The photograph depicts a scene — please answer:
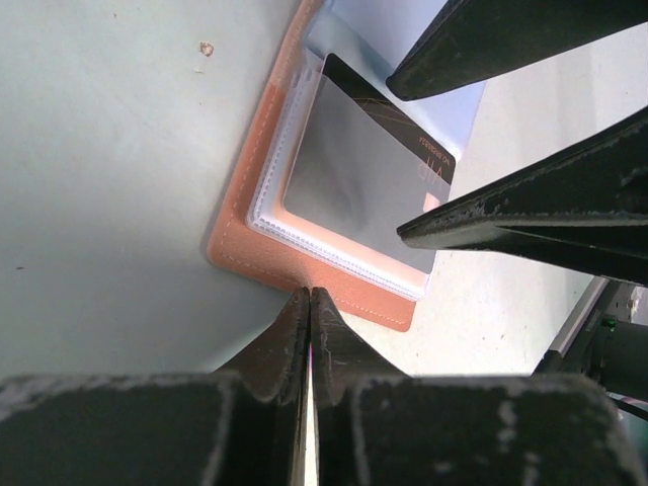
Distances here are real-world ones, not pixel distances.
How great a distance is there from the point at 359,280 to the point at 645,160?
0.11 meters

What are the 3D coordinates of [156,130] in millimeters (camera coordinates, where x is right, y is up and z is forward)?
(-44, 30, 114)

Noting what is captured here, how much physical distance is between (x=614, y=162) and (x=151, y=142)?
4.09 inches

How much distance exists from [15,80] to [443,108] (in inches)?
5.98

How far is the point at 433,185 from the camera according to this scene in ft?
0.61

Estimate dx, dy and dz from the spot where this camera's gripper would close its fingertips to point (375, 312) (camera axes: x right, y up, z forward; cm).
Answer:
(2.6, -1.0, 3.1)

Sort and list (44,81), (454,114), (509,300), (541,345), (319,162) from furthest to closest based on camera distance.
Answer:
(541,345)
(509,300)
(454,114)
(319,162)
(44,81)

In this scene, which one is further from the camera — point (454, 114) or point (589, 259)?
point (454, 114)

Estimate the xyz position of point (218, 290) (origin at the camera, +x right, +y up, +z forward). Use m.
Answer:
(-0.032, -0.014, 0.131)

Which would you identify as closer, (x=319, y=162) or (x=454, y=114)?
(x=319, y=162)

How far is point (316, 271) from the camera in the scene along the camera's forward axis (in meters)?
0.15

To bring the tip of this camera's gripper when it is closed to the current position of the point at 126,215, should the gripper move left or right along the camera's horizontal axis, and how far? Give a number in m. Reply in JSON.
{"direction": "left", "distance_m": 0.046}

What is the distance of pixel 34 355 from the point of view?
0.323 feet

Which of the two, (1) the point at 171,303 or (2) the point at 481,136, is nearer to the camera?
(1) the point at 171,303

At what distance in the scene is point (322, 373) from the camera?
7.9 centimetres

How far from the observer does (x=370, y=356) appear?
0.284 ft

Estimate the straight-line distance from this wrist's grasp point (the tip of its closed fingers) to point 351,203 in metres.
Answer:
0.04

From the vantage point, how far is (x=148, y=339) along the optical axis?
0.12 metres

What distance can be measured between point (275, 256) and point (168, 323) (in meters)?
0.04

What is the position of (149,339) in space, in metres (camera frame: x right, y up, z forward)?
(-0.048, -0.026, 0.117)

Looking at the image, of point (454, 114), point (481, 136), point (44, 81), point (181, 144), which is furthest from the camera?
point (481, 136)

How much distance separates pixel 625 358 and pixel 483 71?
324 millimetres

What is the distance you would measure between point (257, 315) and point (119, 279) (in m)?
0.05

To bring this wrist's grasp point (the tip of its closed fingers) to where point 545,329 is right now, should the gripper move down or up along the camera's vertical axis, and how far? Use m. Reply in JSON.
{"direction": "down", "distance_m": 0.045}

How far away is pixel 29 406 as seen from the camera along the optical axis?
3.2cm

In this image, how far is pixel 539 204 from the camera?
9.3 cm

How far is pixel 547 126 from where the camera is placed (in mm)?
295
